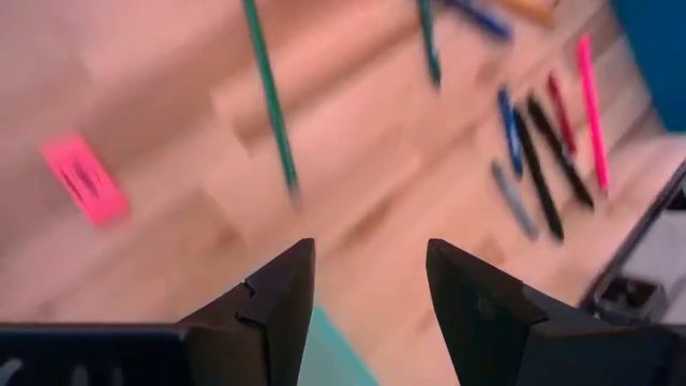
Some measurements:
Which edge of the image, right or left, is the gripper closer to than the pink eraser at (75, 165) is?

right

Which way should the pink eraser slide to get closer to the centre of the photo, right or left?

right

